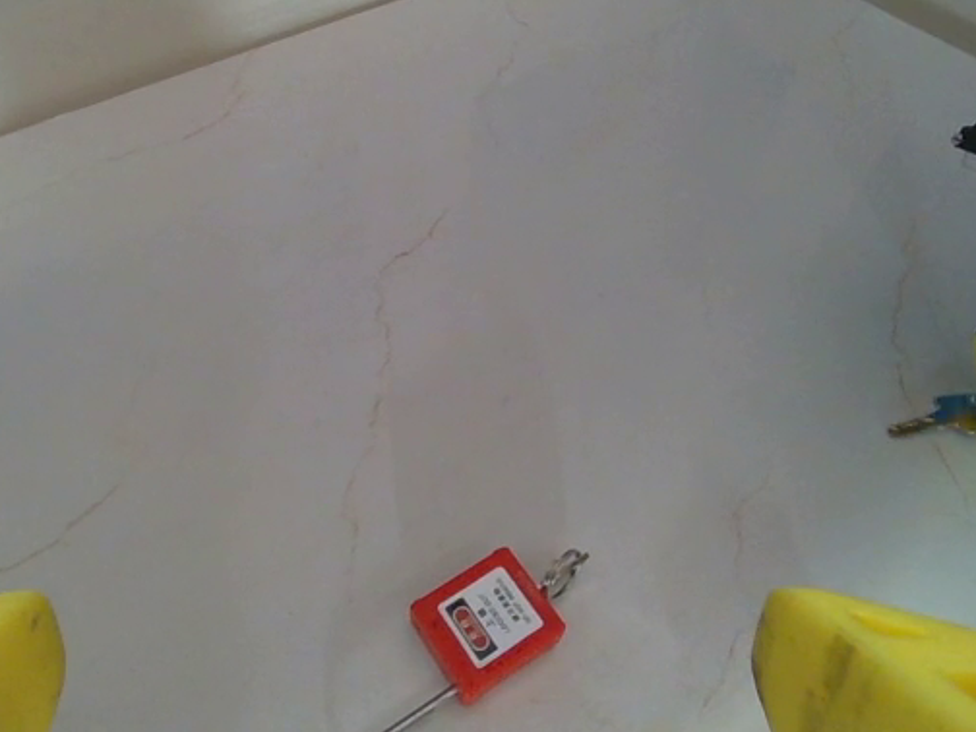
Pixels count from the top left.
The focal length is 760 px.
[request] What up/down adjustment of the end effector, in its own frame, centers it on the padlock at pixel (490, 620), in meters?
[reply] down: 0.139
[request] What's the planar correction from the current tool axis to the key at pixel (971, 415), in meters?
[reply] right: 0.265, then down: 0.108
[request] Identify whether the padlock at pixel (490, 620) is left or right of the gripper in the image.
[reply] right
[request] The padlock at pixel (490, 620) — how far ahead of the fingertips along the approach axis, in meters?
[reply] 0.139
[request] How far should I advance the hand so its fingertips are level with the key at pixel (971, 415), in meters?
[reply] 0.235
